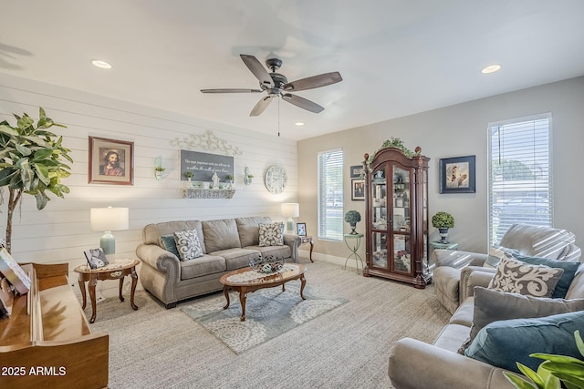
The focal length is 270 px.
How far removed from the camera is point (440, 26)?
2160 mm

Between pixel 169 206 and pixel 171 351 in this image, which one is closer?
pixel 171 351

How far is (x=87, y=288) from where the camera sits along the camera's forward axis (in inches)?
135

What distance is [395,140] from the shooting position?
4.08 metres

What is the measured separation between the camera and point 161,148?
412cm

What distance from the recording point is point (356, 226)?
5105mm

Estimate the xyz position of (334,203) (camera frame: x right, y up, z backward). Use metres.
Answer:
(0.88, -0.19, -5.57)

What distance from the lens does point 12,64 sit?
2732 mm

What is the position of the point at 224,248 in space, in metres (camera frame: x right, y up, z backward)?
(-1.08, -0.86, -4.28)

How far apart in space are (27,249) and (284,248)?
324cm

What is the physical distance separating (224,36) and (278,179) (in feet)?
11.9

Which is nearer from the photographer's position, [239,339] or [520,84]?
[239,339]

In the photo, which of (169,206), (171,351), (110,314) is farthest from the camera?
(169,206)

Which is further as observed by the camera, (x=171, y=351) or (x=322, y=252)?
(x=322, y=252)

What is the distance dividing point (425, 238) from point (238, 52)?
357 cm

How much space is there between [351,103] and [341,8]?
1.95 meters

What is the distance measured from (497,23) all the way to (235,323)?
356 cm

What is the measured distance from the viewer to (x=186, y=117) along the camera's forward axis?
4.38 metres

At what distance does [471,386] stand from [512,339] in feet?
0.80

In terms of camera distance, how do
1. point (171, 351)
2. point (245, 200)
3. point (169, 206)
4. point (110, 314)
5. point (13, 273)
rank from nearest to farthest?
point (13, 273), point (171, 351), point (110, 314), point (169, 206), point (245, 200)

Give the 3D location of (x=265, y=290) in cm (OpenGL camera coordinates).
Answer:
(-37, -136, -381)

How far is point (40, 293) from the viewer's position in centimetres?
191

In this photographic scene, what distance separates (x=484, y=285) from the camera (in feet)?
7.41
